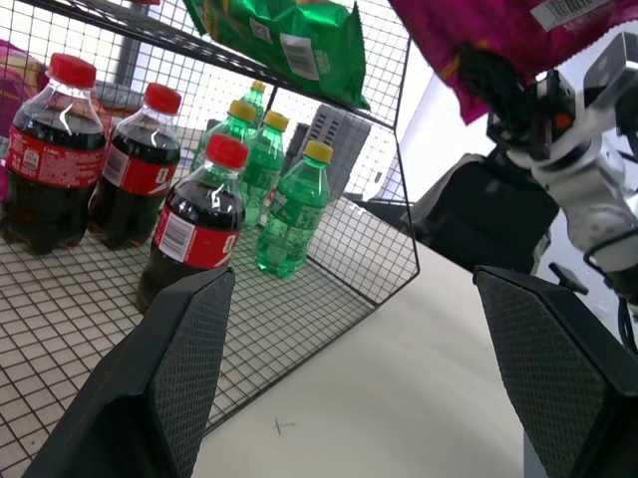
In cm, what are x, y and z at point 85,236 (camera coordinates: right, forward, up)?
(-21.8, 36.4, 0.3)

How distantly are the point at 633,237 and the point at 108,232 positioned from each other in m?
0.480

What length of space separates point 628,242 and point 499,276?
1.162ft

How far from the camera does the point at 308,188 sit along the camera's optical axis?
0.417 m

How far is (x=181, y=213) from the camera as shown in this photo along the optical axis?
0.272 meters

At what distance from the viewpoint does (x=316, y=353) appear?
35.9 cm

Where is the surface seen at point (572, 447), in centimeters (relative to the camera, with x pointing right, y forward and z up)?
(4.3, 6.5, -3.5)

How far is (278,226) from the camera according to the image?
1.399 feet

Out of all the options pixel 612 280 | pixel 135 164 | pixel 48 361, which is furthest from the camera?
pixel 612 280

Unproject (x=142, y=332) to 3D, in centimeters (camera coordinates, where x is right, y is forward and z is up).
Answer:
(-3.0, 6.6, -1.6)

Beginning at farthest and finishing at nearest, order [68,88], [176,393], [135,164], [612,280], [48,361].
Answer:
[612,280] > [135,164] > [68,88] > [48,361] > [176,393]

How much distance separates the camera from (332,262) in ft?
1.816

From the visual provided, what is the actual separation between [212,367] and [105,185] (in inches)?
12.10

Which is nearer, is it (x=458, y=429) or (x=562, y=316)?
(x=562, y=316)

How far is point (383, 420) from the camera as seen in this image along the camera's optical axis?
32.3 centimetres

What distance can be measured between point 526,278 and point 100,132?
314 millimetres

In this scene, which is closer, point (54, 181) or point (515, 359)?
point (515, 359)

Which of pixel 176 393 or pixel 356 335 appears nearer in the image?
pixel 176 393

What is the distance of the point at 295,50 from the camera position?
0.844ft

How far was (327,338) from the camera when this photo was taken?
1.287 feet

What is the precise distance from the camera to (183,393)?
0.069m

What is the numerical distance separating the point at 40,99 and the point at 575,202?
45.8 centimetres

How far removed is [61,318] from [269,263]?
21.5 cm
